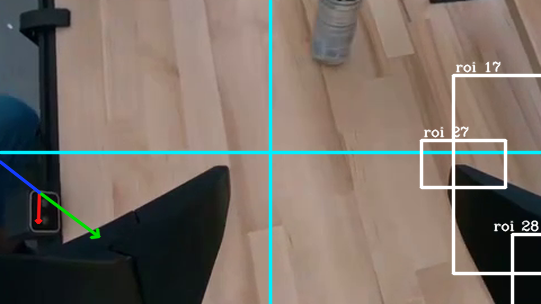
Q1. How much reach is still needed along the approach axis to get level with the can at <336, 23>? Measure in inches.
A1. 12.0 inches

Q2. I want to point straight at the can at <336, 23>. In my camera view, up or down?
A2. up

